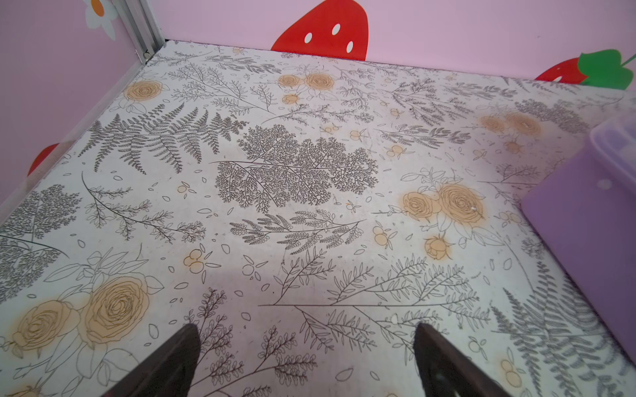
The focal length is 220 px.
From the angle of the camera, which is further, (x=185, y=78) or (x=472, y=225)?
(x=185, y=78)

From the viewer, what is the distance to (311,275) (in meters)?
0.163

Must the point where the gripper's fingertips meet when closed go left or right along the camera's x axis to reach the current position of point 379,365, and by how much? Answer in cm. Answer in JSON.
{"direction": "right", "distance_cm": 4.4}

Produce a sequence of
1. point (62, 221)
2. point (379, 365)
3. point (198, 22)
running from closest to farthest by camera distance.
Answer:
point (379, 365) → point (62, 221) → point (198, 22)

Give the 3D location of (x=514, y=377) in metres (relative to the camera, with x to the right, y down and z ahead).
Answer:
(0.126, 0.097, 0.136)

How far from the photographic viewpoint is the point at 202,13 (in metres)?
0.341

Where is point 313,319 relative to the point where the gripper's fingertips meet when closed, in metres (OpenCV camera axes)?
(0.004, 0.018, 0.053)

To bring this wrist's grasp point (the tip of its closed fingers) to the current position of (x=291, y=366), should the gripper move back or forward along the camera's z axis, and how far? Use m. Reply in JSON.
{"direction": "forward", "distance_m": 0.040}

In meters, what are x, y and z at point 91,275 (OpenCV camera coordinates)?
(-0.152, 0.044, 0.155)

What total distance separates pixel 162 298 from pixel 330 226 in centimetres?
12.9

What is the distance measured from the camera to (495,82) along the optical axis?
32.1cm

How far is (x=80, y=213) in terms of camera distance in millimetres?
180

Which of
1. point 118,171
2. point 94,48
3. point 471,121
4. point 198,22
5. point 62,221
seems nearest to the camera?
point 62,221

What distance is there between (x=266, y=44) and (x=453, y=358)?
436 mm

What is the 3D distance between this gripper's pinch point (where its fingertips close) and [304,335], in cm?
5.5

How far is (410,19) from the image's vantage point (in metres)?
0.327

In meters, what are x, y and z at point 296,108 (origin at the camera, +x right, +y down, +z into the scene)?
(-0.015, -0.111, 0.266)

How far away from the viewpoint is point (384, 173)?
0.715 ft

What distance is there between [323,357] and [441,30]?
0.433 metres

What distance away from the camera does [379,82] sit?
0.305 metres

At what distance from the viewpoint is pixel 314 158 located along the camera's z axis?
0.223 metres

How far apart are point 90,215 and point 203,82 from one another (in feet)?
0.628

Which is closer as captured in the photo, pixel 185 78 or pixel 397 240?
pixel 397 240

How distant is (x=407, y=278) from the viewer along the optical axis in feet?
0.540

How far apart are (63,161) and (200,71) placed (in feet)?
0.586

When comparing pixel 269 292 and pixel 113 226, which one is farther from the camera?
pixel 113 226

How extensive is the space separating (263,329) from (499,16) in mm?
477
